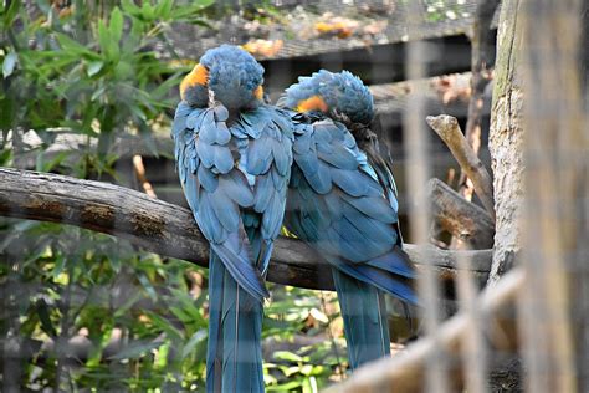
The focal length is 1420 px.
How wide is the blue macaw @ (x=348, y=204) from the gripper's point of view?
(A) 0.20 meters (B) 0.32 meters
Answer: A
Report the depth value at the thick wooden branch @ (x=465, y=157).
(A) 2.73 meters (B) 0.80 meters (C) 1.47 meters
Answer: A
